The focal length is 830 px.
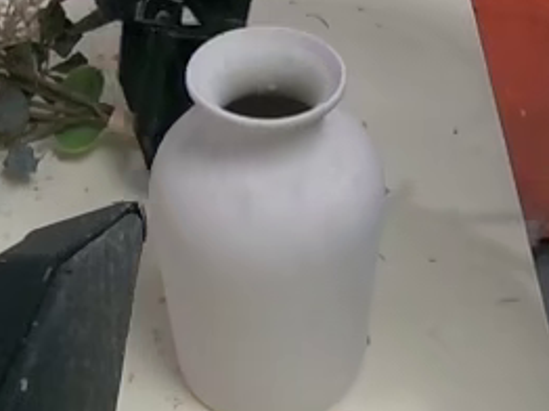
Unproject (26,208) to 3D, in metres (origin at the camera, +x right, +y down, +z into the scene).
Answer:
(-0.113, 0.001, 0.385)

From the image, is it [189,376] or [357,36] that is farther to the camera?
[357,36]

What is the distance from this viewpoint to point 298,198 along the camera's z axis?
0.774 ft

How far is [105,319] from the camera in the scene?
3.54 inches

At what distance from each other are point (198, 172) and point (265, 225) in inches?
0.97

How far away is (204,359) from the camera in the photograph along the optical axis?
284 mm

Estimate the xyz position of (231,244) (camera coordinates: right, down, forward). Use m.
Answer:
(-0.012, 0.011, 0.239)

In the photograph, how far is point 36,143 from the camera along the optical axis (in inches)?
16.40

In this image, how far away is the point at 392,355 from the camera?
1.074 feet

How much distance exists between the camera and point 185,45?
1.151ft

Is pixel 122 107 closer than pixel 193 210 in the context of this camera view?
No

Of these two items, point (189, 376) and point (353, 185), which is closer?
point (353, 185)

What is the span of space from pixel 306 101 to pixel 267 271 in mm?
53

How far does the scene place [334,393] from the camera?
0.306m

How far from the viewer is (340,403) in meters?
0.313

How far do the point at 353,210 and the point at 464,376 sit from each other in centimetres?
10.9

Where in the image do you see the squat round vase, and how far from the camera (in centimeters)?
[262,225], 23.6 centimeters

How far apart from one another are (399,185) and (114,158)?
0.458 ft
